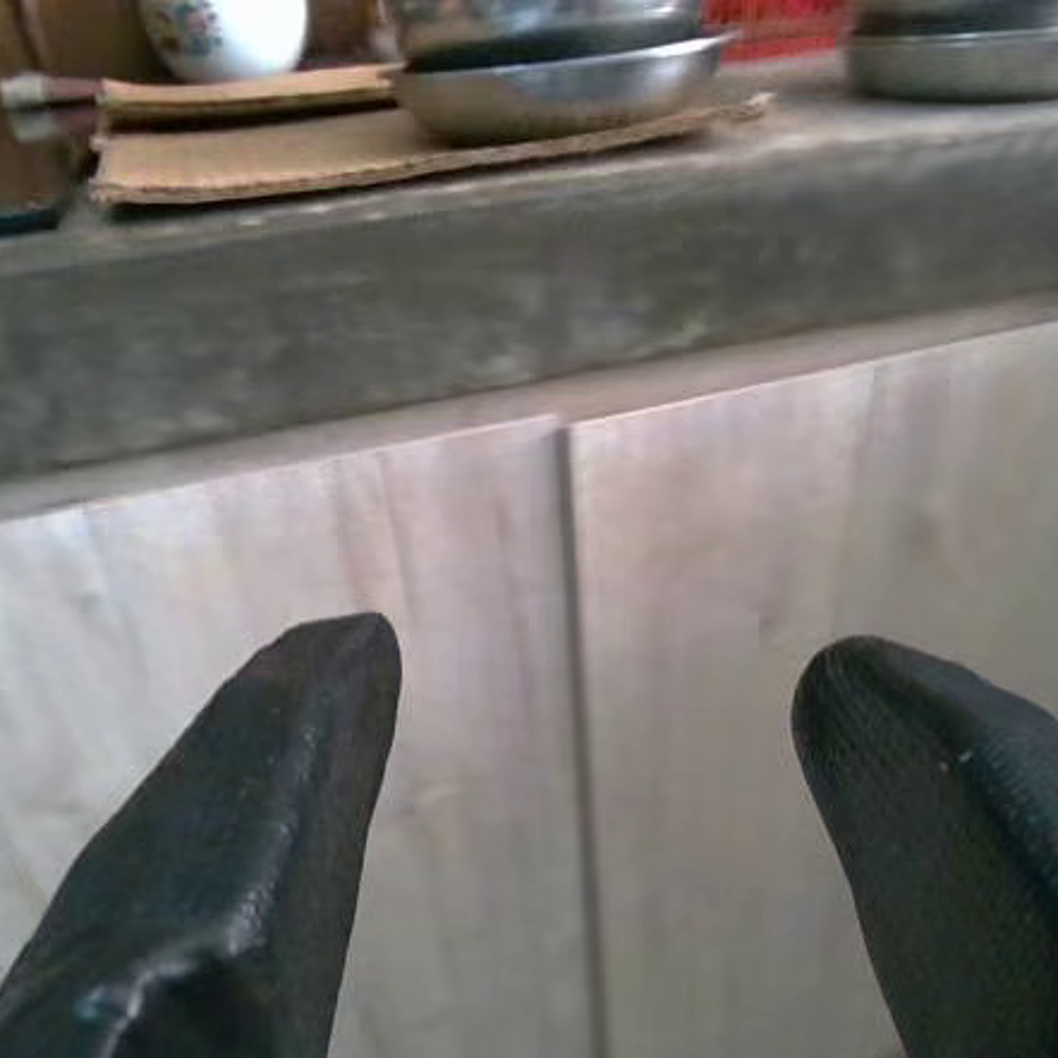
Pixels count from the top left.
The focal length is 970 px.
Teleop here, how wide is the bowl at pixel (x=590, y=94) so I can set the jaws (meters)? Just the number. 0.029
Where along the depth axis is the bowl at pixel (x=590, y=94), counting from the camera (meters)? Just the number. 0.399
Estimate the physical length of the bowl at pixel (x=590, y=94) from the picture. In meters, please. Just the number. 0.133
